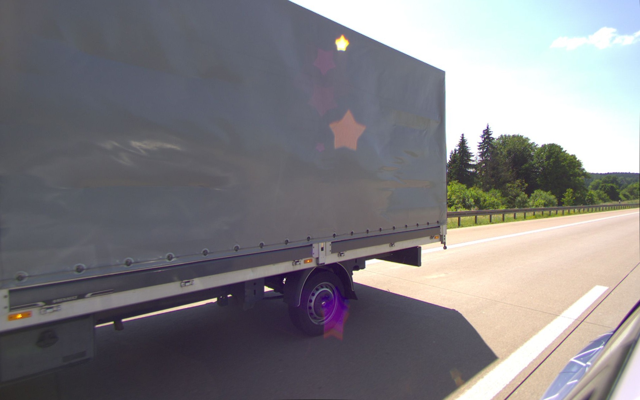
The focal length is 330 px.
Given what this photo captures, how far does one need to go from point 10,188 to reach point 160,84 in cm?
116

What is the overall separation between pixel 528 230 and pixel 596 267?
834 centimetres

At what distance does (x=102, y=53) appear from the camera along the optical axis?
217 cm

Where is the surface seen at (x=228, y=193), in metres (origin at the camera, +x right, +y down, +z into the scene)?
(-0.68, -0.02, 2.60)

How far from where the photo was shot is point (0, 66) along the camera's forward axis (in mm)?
1914

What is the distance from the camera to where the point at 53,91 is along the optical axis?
2121 mm

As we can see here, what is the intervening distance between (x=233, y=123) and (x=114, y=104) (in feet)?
2.69

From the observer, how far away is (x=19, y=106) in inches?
81.2

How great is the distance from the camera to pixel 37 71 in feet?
6.59

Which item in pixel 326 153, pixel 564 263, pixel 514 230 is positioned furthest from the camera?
pixel 514 230

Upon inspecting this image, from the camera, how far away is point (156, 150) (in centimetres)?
227

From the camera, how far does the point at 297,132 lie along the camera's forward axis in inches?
118

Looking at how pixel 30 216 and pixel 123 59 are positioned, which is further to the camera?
pixel 123 59

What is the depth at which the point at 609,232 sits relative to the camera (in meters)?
14.3

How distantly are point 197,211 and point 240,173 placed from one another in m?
0.45

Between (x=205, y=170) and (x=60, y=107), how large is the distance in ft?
3.19

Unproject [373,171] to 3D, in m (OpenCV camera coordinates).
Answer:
(0.63, -0.26, 3.64)

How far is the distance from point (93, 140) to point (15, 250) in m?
0.77

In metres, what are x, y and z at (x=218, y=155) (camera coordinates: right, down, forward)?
(-0.73, -0.30, 2.48)

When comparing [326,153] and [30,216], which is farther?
[326,153]

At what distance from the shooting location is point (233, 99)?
257 cm

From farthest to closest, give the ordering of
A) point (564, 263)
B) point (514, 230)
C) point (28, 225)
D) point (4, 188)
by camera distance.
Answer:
point (514, 230)
point (564, 263)
point (4, 188)
point (28, 225)
